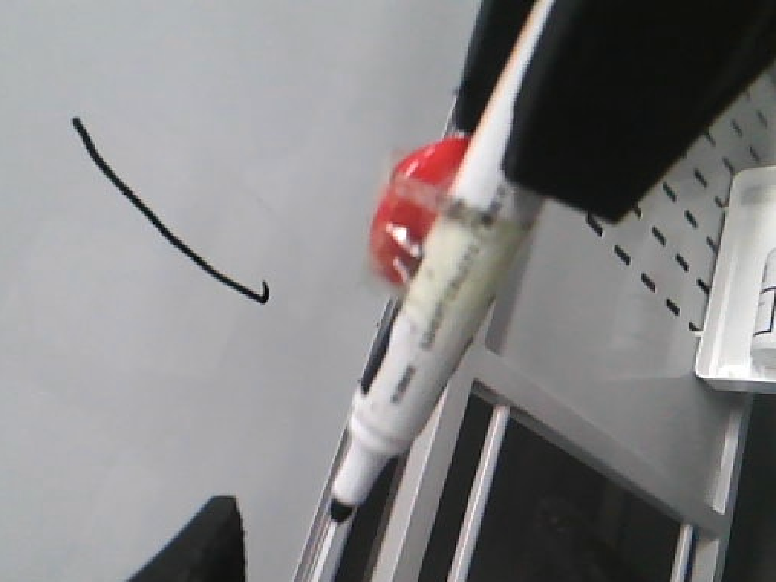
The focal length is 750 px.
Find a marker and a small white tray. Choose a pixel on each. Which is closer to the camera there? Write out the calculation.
Marker: at (475, 238), depth ≈ 11.6 cm
Small white tray: at (761, 195), depth ≈ 64.3 cm
Depths: 11.6 < 64.3
Closer to the camera: marker
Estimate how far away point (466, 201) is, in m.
0.116
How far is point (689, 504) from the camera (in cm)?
58.5
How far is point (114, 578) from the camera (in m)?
0.276
